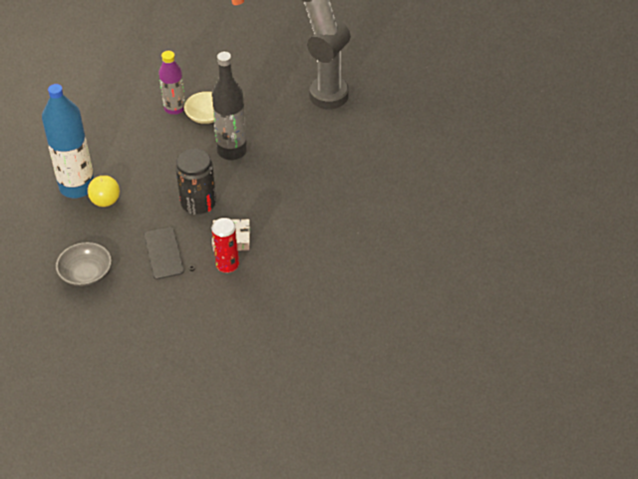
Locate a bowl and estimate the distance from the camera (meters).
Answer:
(200, 108), 3.120 meters

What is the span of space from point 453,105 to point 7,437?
1404 millimetres

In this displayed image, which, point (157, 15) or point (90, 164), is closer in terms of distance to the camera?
point (90, 164)

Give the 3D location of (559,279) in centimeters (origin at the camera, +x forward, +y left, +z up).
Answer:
(273.5, -54.6, -9.2)

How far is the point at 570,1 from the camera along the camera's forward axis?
3.409 metres

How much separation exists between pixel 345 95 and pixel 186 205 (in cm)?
54.2

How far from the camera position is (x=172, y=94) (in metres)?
3.059

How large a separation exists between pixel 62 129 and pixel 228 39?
2.365 ft

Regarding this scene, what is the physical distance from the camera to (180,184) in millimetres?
2813

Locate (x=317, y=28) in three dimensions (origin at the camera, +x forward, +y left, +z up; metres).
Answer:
(2.959, 0.004, 0.518)

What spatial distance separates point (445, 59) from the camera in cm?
324.7

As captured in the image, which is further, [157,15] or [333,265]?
[157,15]

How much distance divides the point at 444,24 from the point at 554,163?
59.5 centimetres

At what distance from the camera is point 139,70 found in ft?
10.588

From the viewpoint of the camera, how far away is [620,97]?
3141 millimetres

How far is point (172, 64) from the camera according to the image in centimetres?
300.9

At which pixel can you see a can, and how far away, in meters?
[225, 244], 2.680 meters

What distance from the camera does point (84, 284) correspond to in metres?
2.698
